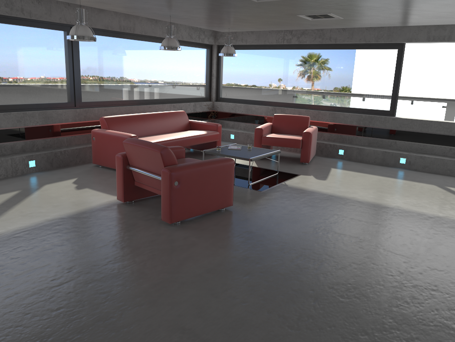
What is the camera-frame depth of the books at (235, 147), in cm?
710.1
